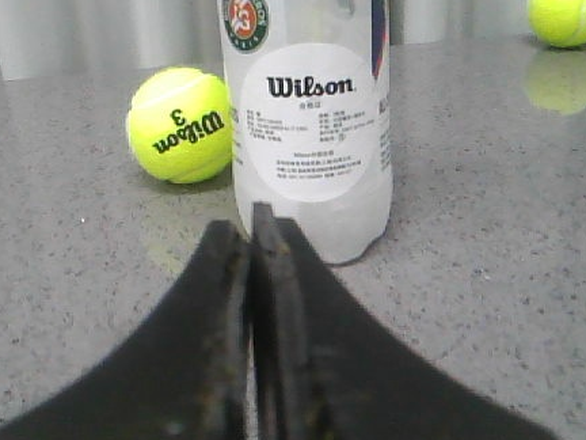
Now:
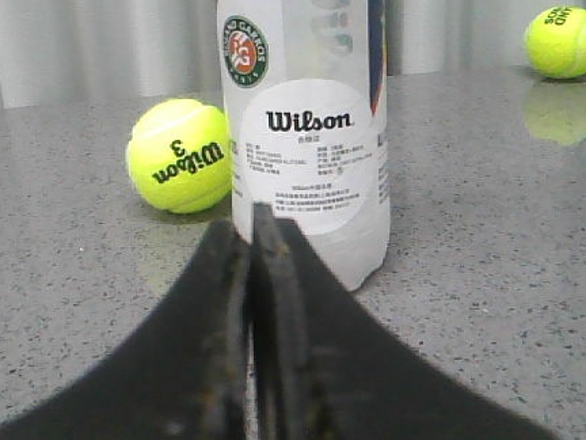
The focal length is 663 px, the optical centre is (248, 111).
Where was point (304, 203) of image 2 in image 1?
[305, 170]
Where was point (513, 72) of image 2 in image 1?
[515, 41]
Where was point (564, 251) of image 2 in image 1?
[567, 218]
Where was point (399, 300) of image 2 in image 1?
[401, 268]
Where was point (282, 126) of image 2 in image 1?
[283, 93]
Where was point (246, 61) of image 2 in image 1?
[246, 26]
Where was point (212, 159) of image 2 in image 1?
[212, 128]
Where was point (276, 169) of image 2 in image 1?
[277, 136]
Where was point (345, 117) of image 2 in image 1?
[347, 82]
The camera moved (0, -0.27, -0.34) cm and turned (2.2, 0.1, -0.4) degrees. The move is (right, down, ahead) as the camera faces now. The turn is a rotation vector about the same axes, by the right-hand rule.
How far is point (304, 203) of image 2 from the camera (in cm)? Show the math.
Match in image 1: (305, 170)
Lens distortion: small
Corrected for the turn = (305, 170) rotated by (-2.2, -0.1, 0.4) degrees = (304, 196)
Parallax in y = 196 - 203 = -7 px, too small to triangulate
Depth ≈ 28.1 cm
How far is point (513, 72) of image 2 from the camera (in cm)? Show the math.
Match in image 1: (515, 41)
Lens distortion: small
Corrected for the turn = (515, 41) rotated by (-2.2, -0.1, 0.4) degrees = (513, 69)
Parallax in y = 69 - 72 = -3 px, too small to triangulate
Depth ≈ 64.1 cm
